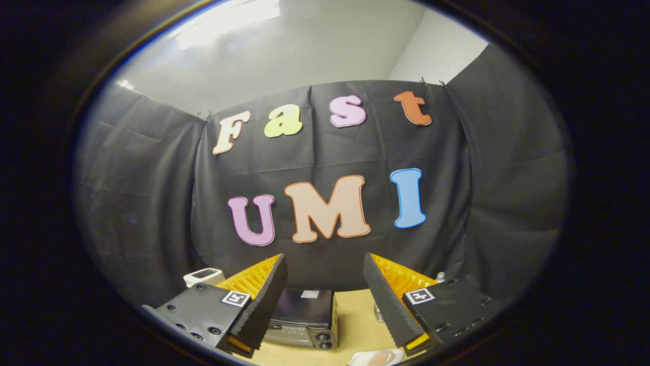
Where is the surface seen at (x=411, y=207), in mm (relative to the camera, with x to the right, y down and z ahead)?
(379, 92, 701)

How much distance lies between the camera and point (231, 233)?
788mm

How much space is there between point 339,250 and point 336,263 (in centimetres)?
8.0

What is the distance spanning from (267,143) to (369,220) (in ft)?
2.286

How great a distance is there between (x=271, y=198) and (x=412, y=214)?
67.3cm

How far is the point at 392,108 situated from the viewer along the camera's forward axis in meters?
0.773

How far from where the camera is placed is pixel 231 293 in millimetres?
62

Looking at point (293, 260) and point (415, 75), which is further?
point (415, 75)

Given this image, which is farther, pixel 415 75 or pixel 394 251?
pixel 415 75

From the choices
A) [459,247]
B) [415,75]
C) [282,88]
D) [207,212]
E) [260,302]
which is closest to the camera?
[260,302]

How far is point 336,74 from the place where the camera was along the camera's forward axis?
127.6 cm

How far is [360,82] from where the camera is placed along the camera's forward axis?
828 millimetres

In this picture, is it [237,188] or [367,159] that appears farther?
[237,188]

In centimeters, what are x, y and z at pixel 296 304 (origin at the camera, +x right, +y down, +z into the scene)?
(-10.1, 41.2, 39.1)

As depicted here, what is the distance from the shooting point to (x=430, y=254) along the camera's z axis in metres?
0.669

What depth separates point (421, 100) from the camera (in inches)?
29.99

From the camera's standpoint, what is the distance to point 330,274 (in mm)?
709

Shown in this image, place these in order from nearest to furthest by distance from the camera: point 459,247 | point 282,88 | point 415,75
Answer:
point 459,247 < point 415,75 < point 282,88

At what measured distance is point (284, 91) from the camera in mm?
897

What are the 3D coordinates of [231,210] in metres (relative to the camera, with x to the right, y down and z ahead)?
(-0.540, 0.130, 0.806)

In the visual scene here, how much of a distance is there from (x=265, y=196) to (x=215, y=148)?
0.587 metres

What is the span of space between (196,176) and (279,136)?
68.5cm

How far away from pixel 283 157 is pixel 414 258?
2.877 ft
